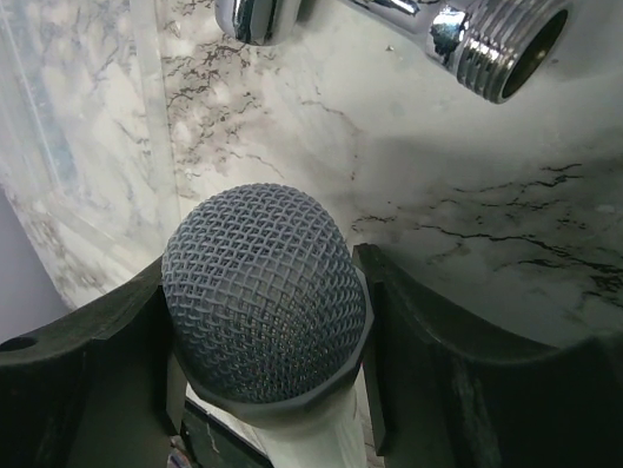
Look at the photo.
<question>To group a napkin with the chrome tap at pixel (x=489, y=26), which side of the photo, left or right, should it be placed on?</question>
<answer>right</answer>
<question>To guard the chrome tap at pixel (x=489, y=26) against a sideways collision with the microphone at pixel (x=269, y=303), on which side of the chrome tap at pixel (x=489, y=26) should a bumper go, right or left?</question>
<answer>left</answer>
